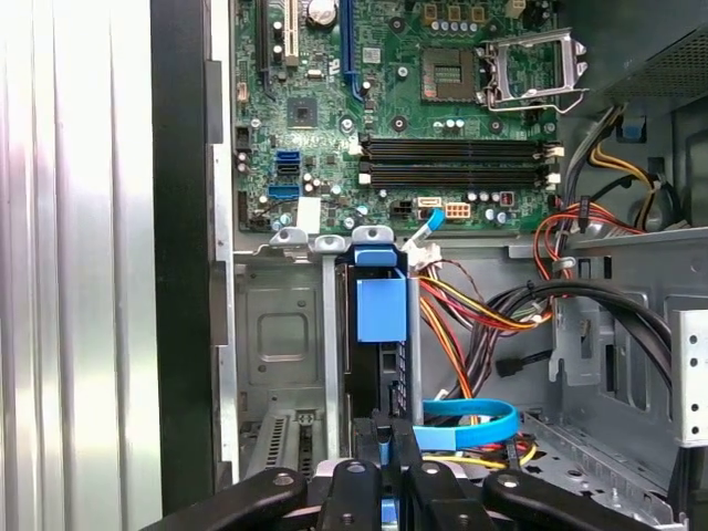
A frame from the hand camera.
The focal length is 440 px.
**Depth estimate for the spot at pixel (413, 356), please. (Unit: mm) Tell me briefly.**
Roughly 191 millimetres.

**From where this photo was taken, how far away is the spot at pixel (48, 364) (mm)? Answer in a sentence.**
Its depth is about 316 millimetres.

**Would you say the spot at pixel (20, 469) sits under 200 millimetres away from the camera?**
no

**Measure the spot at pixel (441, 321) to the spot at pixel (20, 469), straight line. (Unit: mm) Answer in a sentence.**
They're about 320 millimetres apart.

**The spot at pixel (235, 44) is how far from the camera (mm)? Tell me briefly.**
313 millimetres from the camera.

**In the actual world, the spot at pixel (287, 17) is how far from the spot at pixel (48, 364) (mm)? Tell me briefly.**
Somewhere around 303 millimetres.

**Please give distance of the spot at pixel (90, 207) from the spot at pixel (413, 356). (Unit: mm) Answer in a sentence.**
It's about 269 millimetres.

